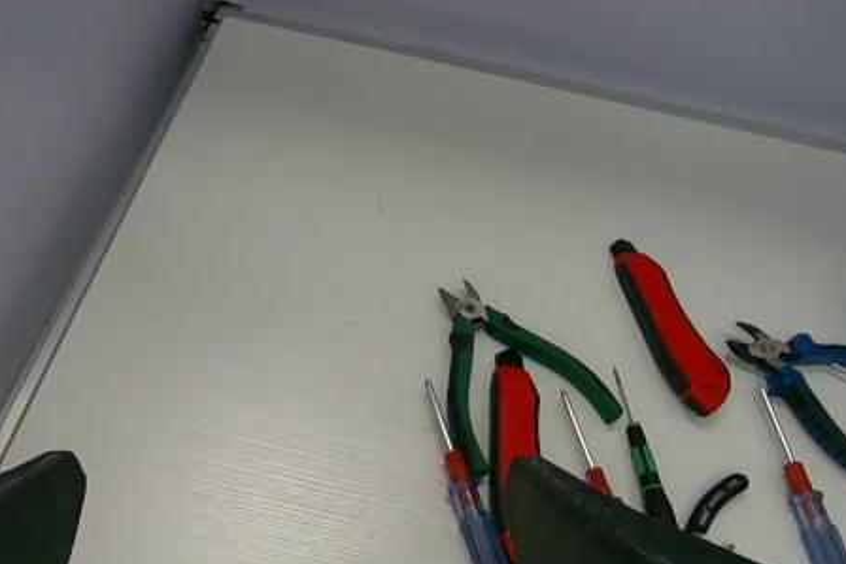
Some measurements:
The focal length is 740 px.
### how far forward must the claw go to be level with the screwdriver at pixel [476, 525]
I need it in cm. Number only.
14.0

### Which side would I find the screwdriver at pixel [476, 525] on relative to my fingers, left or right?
right

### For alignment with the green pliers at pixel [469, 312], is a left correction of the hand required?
no

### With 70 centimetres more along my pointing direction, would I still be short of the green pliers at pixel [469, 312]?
no

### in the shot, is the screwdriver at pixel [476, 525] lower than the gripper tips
yes

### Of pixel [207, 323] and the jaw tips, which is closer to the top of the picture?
pixel [207, 323]

